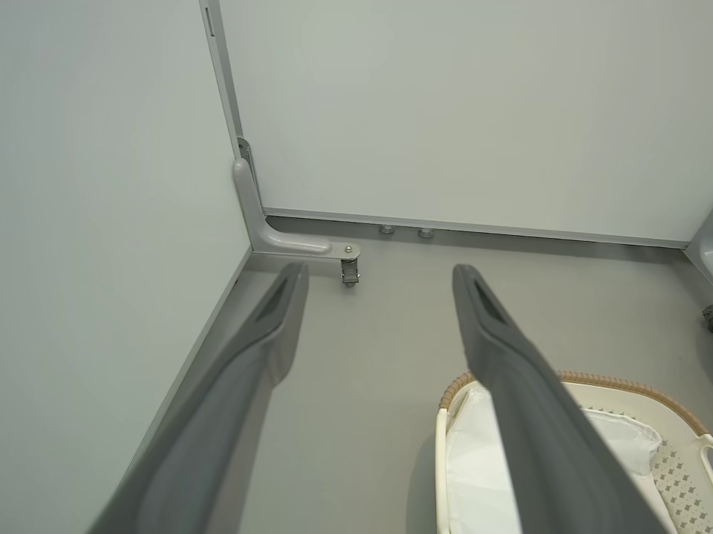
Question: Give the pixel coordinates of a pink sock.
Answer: no pink sock in this image

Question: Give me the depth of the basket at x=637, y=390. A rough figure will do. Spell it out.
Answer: four hundred eight millimetres

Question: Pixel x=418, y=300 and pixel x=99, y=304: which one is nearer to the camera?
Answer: pixel x=99, y=304

